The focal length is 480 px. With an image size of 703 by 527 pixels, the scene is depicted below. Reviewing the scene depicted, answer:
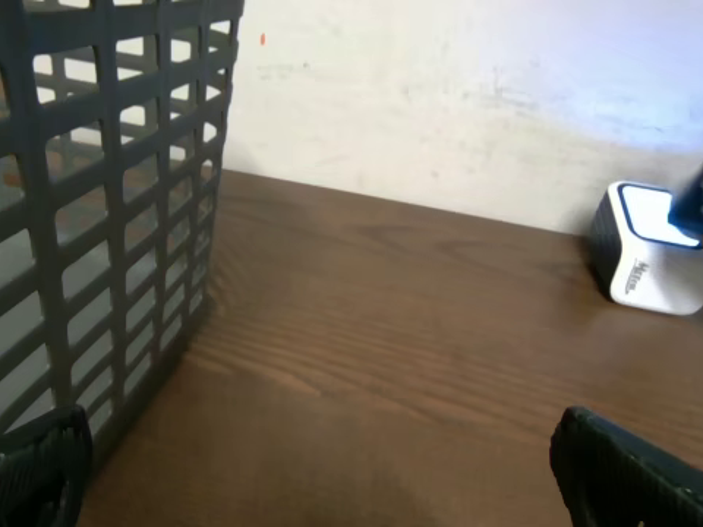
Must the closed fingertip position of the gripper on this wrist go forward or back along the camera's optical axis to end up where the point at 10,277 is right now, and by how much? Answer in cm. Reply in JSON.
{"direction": "forward", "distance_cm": 4.5}

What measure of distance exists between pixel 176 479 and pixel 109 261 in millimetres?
139

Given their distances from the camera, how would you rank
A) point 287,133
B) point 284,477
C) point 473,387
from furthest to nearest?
point 287,133 → point 473,387 → point 284,477

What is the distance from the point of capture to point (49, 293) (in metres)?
0.146

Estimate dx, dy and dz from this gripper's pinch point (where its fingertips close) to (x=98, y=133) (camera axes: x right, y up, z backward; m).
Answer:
(-0.080, 0.079, -0.063)

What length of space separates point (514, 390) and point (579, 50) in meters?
0.371

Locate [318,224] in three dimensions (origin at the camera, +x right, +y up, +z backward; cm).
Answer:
(-3.7, 4.3, -52.8)

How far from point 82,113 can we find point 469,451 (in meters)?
0.278

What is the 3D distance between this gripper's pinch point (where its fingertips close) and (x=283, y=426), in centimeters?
21.2

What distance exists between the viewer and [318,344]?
36.1 cm

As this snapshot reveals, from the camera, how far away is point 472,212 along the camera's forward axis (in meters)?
0.614

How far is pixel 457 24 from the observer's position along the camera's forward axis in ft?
1.685

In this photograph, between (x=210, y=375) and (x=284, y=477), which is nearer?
(x=284, y=477)

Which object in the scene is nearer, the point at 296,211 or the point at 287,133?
the point at 296,211

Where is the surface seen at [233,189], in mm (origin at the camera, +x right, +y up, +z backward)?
(-145, 91, -575)

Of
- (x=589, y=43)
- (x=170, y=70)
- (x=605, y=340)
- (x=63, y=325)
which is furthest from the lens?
(x=589, y=43)

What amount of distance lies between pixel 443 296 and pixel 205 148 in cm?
27.3

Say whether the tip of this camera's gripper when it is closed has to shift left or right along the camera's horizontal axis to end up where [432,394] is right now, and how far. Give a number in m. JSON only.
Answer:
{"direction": "right", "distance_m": 0.064}

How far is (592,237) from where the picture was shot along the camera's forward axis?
1.795 feet

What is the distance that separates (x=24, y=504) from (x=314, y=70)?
55.0 centimetres

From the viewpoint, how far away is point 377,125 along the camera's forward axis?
1.892 ft

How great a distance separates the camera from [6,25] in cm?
10.5

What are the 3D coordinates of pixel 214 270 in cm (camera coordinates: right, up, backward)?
(-12.4, -0.6, -42.2)

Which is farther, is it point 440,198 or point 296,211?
point 440,198

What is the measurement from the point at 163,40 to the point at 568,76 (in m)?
0.478

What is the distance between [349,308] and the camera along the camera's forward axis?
0.407 meters

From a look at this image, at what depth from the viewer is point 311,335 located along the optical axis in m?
0.368
